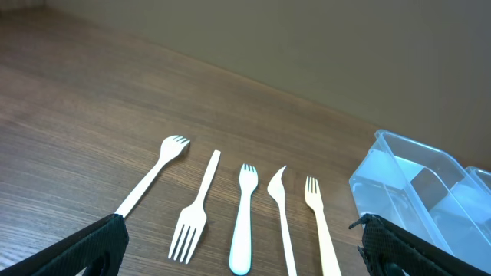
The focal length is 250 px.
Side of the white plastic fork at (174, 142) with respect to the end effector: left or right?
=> My answer: left.
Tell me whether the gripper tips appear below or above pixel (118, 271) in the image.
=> The gripper tips appear above pixel (118, 271) in the image.
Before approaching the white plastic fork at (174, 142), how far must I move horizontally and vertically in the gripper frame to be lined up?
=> The gripper should go 9.6 cm left and 8.1 cm down.
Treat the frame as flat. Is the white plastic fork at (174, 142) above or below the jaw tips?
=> In the frame, the white plastic fork at (174, 142) is above the jaw tips.
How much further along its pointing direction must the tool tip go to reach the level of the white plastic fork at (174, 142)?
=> Still 22.7 cm.
